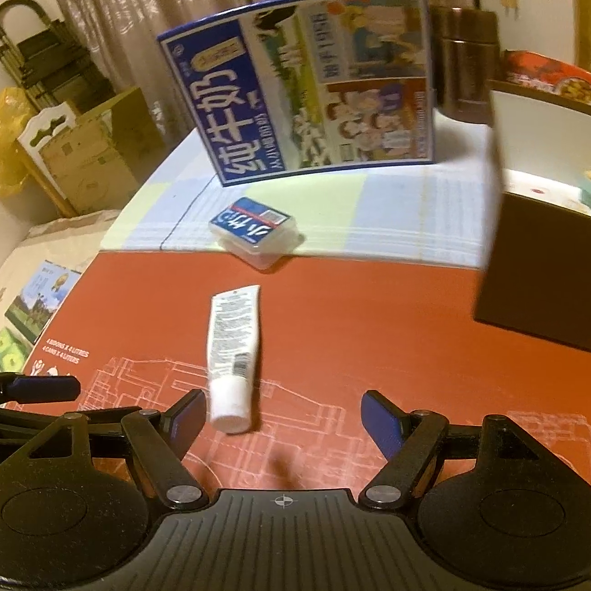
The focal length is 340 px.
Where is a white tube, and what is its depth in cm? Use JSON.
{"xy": [232, 345], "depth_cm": 26.4}
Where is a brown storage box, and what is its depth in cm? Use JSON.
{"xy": [101, 161], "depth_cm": 97.0}
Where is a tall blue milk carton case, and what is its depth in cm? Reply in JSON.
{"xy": [305, 85], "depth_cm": 30.2}
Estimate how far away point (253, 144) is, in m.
0.373
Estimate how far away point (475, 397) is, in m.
0.204
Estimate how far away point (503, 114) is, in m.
0.273
